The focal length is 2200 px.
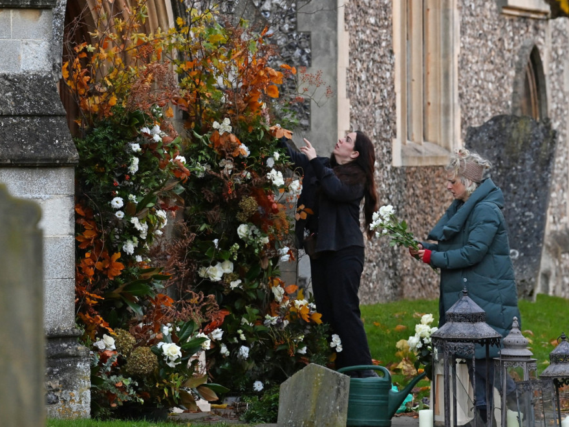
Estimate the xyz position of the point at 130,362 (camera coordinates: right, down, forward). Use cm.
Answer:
(-96, 93, 1372)

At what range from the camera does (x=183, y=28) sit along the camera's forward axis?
1583 centimetres

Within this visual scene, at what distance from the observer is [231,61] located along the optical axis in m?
15.6

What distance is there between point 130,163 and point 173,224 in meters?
2.32

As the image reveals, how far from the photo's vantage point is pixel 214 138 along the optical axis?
15.6 meters

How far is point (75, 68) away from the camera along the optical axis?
14.7 metres

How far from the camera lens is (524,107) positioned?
39.6m

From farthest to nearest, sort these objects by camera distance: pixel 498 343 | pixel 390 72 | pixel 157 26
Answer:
pixel 390 72
pixel 157 26
pixel 498 343

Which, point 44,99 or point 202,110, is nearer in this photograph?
point 44,99

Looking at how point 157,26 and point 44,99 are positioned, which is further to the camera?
point 157,26

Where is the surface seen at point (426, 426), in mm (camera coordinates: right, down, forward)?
(778, 1168, 12074)

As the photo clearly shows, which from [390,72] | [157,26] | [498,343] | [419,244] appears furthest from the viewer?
[390,72]

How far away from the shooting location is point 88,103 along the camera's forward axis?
46.5 ft

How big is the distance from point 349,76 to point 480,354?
490 inches

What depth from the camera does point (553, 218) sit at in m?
40.1

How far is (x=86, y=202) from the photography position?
14070mm

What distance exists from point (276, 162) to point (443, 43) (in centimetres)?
1682

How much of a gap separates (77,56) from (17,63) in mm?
1332

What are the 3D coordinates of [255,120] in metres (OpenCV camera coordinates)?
(-0.21, -0.67, 15.70)

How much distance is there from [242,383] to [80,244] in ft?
7.75

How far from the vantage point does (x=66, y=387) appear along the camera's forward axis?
12914mm

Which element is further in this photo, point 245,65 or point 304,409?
point 245,65

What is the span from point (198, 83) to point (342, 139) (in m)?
1.11
